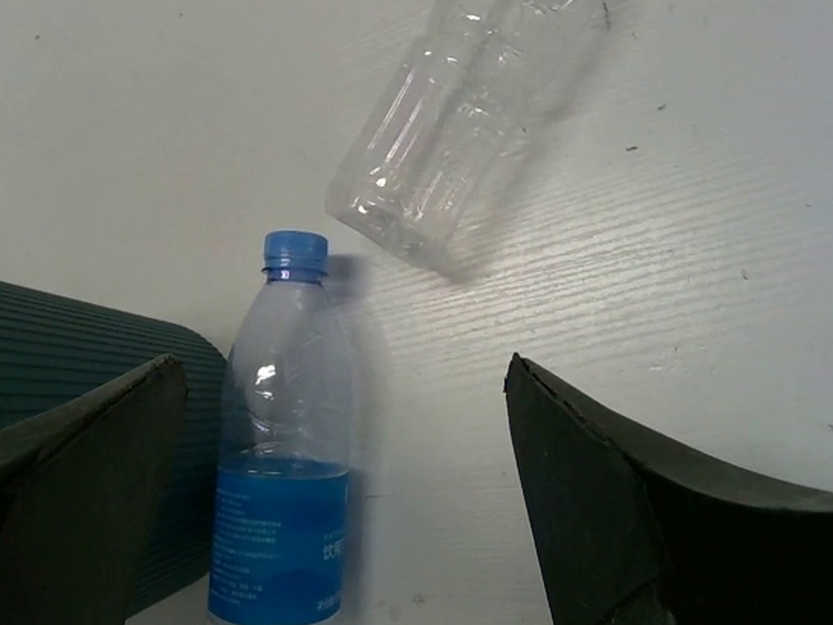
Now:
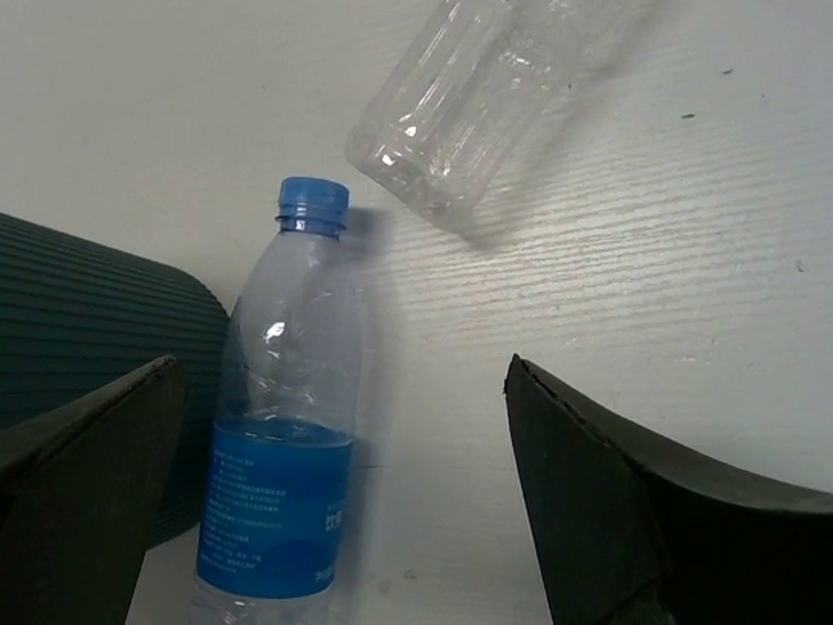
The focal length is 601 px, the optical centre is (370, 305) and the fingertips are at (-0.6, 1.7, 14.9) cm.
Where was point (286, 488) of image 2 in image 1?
[282, 519]
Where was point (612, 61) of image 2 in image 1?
[559, 106]
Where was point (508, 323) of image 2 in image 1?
[489, 349]
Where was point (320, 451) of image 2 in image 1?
[315, 482]
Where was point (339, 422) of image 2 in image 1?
[334, 455]
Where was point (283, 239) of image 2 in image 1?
[270, 288]
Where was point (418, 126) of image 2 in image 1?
[387, 177]
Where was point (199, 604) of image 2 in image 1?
out of view
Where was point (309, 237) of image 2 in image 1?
[294, 285]
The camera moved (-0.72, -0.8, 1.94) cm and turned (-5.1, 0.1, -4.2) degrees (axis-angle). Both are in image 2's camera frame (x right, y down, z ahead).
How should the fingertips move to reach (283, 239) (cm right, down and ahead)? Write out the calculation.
Same point in image 1: (270, 288)
Lens distortion: small
With the camera's turn undone = (270, 288) rotated by (5.1, -0.1, 4.2) degrees = (272, 227)
Parallax in y = 227 − 239 = -12 px
Pixels from centre = 227 − 305 = -78 px
Depth = (focal length × move down − pixels from centre × move ahead) ÷ parallax = (601 × (-0.8) − (-78) × 1.94) ÷ (-12) = (-480.8 − (-151.32)) ÷ (-12) = -329.48 ÷ (-12) = 27.5 cm
Right of the camera = (x − centre x) × depth ÷ focal length = (283 − 370) × 27.5 ÷ 601 = -4.0 cm
Down from the camera = (y − centre y) × depth ÷ focal length = (239 − 305) × 27.5 ÷ 601 = -3.0 cm
Offset = (right, down, depth) − fingertips = (-4.0, -3.0, 27.5) − (-0.6, 1.7, 14.9) = (-3.4, -4.7, 12.6) cm
Between the fingers? no
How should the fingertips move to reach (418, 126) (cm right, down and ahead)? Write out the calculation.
Same point in image 1: (387, 177)
Lens distortion: small
With the camera's turn undone = (387, 177) rotated by (5.1, -0.1, 4.2) degrees = (398, 122)
Parallax in x = 398 − 418 = -20 px
Pixels from centre = 398 − 370 = 28 px
Depth = (focal length × move right − pixels from centre × move ahead) ÷ parallax = (601 × (-0.72) − 28 × 1.94) ÷ (-20) = (-432.72 − 54.32) ÷ (-20) = -487.04 ÷ (-20) = 24.4 cm
Right of the camera = (x − centre x) × depth ÷ focal length = (418 − 370) × 24.4 ÷ 601 = 1.9 cm
Down from the camera = (y − centre y) × depth ÷ focal length = (126 − 305) × 24.4 ÷ 601 = -7.3 cm
Offset = (right, down, depth) − fingertips = (1.9, -7.3, 24.4) − (-0.6, 1.7, 14.9) = (2.5, -9.0, 9.5) cm
Between the fingers? no
